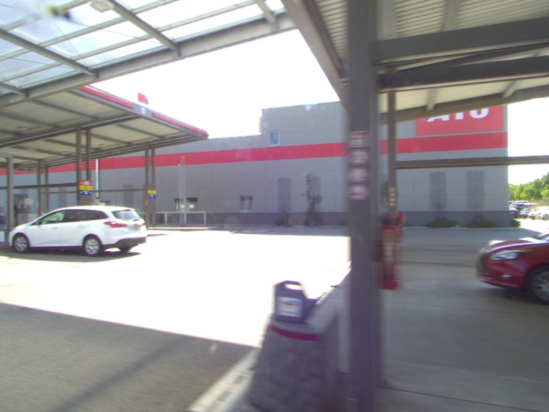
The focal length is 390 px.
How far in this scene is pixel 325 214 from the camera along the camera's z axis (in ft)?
97.7

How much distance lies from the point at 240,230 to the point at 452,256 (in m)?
15.2

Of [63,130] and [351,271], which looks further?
[63,130]

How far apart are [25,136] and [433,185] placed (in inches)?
1035

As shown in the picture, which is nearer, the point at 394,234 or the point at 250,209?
the point at 394,234

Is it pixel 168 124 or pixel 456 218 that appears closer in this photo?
pixel 168 124

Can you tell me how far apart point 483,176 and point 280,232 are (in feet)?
47.4

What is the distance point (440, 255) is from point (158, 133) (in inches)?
766

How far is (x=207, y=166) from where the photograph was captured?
33186mm

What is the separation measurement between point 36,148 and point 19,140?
4154 mm

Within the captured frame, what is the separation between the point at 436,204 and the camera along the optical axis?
2741 centimetres

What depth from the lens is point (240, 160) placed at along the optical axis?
32.2m

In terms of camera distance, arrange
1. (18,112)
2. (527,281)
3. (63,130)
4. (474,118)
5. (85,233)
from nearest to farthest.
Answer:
(527,281), (85,233), (18,112), (63,130), (474,118)

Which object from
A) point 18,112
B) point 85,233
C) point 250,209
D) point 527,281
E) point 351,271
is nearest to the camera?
point 527,281

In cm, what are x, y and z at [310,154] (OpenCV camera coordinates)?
(279, -382, 3033)

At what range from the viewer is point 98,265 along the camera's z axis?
10074 mm

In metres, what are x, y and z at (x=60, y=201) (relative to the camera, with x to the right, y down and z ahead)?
(-21.20, -0.46, 38.31)

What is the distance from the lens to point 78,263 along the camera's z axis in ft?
33.3

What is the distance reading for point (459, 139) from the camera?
88.6 feet

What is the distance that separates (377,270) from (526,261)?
343cm

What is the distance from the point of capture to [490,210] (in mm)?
26372

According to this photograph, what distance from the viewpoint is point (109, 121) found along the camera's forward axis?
21.0 m

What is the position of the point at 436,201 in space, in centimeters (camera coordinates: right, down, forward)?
(1136, -29, 2745)
